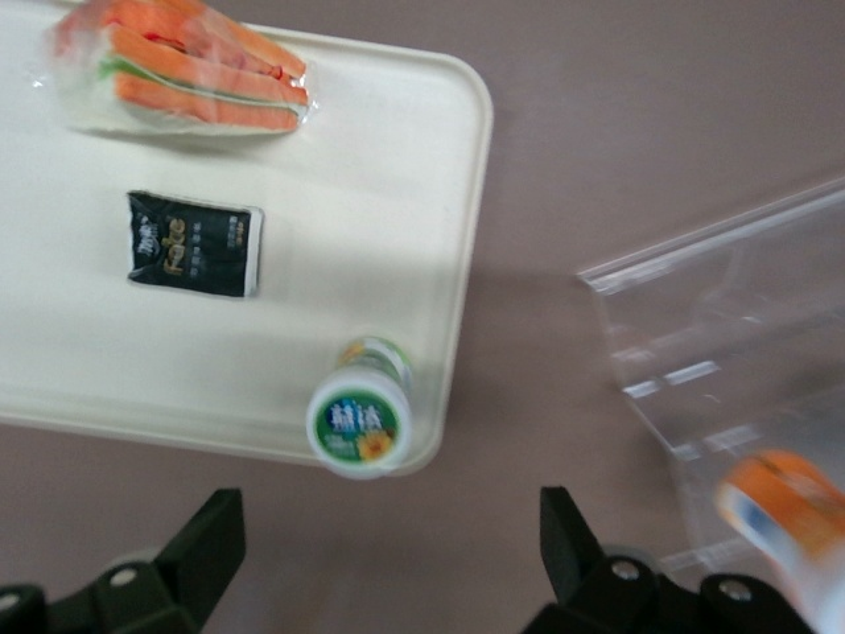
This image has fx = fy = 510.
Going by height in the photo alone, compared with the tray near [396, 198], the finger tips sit lower.
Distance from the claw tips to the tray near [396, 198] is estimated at 20.8 cm.
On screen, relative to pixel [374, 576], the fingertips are higher.
